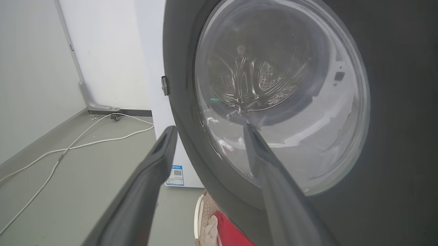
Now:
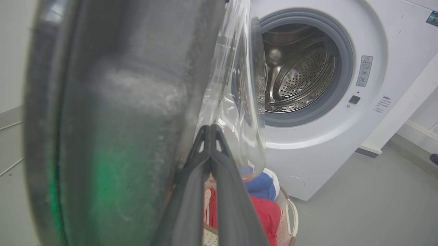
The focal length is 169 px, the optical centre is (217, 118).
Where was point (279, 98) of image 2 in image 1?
[262, 92]
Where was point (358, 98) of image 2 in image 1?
[342, 73]
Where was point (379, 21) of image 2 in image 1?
out of view
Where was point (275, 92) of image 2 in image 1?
[256, 87]
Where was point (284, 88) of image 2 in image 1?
[264, 80]
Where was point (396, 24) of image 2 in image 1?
out of view
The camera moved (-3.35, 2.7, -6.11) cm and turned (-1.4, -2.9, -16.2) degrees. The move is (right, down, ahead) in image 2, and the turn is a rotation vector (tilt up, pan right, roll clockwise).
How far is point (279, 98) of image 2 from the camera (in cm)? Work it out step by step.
Match in image 1: (262, 92)
Lens distortion: small
Corrected for the turn = (262, 92) rotated by (1.4, 2.9, 16.2) degrees = (278, 102)
Shift in y = 102 - 98 = 4 px, too small to triangulate
Depth ≈ 56.1 cm
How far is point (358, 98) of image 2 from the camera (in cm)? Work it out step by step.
Match in image 1: (342, 73)
Lens distortion: small
Corrected for the turn = (342, 73) rotated by (1.4, 2.9, 16.2) degrees = (365, 106)
Shift in y = 106 - 98 = 8 px, too small to triangulate
Depth ≈ 47.4 cm
